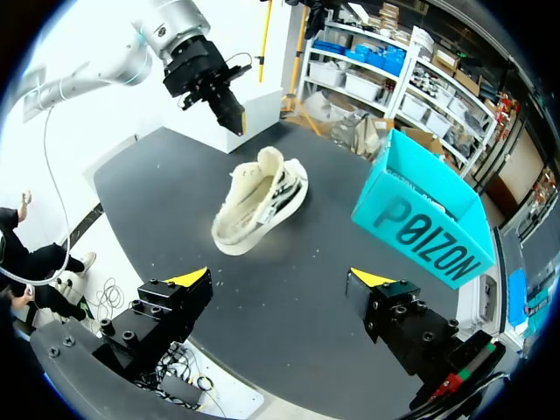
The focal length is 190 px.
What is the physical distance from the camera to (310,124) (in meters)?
2.12

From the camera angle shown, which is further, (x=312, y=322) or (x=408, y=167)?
(x=408, y=167)

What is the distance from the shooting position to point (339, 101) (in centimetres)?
206.5

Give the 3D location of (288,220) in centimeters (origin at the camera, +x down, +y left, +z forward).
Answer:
(2.9, -1.8, 38.6)

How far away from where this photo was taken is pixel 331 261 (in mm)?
338

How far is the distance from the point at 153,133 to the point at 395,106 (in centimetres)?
219.4

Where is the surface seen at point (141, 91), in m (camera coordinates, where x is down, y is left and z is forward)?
(-0.784, 0.938, 0.797)

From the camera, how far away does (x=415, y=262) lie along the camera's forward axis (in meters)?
0.35

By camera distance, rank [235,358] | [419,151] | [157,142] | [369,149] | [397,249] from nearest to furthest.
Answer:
[235,358] < [397,249] < [419,151] < [157,142] < [369,149]

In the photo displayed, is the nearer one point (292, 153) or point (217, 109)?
point (217, 109)

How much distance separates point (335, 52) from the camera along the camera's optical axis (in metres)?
1.53

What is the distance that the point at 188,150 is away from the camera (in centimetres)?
50.0

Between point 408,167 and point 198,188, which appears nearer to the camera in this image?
point 198,188

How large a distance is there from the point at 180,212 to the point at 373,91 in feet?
7.05

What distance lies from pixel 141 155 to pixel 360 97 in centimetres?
214.7

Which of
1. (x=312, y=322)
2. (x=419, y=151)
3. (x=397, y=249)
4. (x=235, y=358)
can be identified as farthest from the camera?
(x=419, y=151)

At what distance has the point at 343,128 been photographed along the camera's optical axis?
165.0cm

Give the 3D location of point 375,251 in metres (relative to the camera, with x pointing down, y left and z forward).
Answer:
(0.098, -0.212, 0.361)

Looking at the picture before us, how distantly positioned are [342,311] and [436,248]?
0.25 metres

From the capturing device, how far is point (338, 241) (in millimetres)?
367

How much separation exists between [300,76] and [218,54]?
232.3 cm

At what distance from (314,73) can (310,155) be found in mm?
1967

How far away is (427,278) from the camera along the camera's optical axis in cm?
32.1
